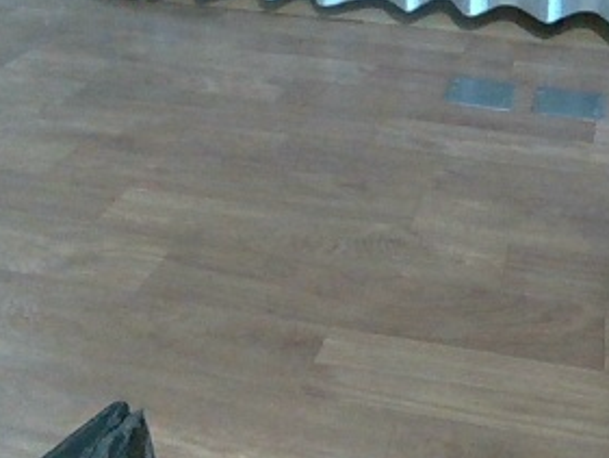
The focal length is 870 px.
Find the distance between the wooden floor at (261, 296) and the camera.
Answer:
107 centimeters
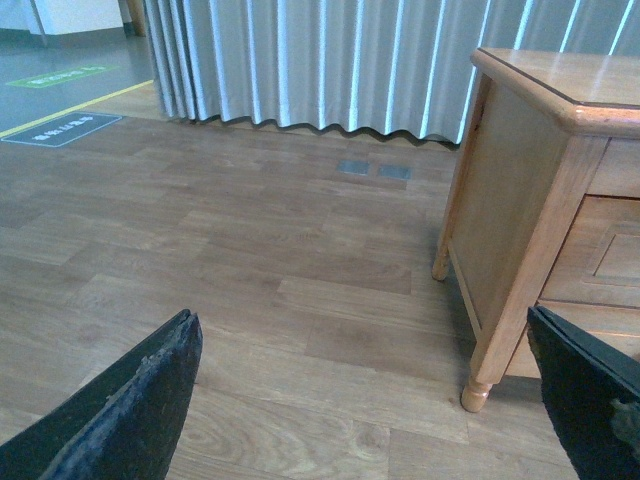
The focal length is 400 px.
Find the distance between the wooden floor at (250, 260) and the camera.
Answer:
105 centimeters
